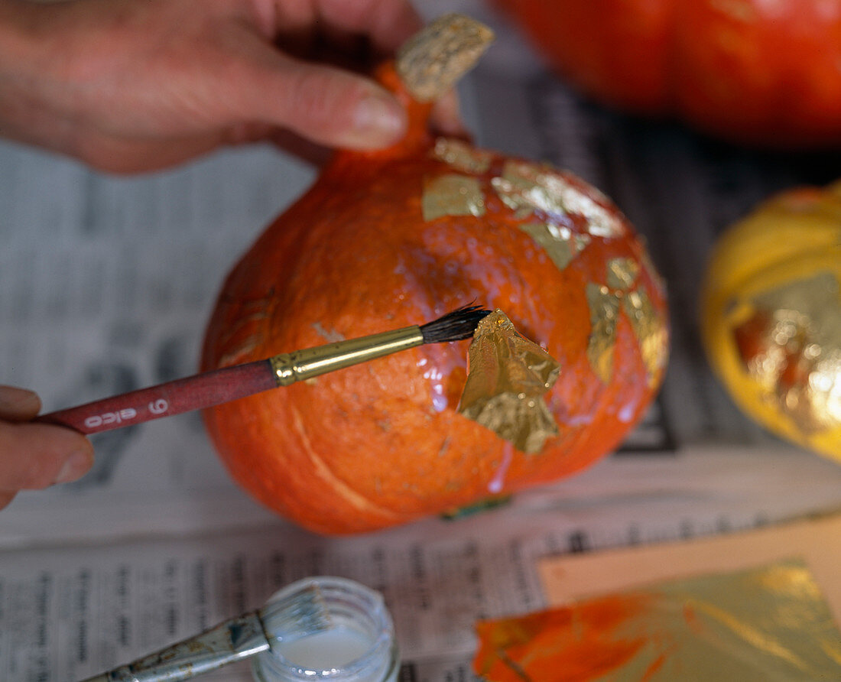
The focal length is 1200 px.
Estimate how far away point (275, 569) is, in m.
0.47
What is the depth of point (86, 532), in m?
0.48
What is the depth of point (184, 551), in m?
0.47
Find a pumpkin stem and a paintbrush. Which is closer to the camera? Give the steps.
Pumpkin stem: pixel (426, 77), depth ≈ 44.7 cm
Paintbrush: pixel (258, 376), depth ≈ 36.2 cm
Depths: 36.2 < 44.7
Answer: paintbrush
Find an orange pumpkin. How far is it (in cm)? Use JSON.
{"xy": [418, 276], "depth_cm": 39.4}
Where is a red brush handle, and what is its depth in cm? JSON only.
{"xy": [167, 398], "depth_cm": 36.4}
